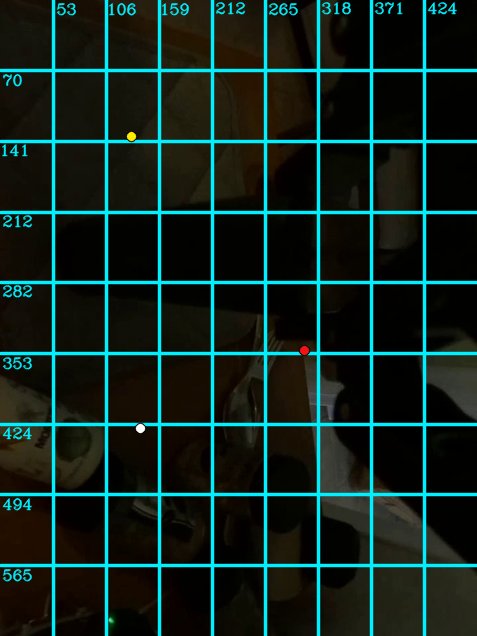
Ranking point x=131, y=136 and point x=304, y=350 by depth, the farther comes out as point x=304, y=350.
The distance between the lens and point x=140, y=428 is 31.5 centimeters.
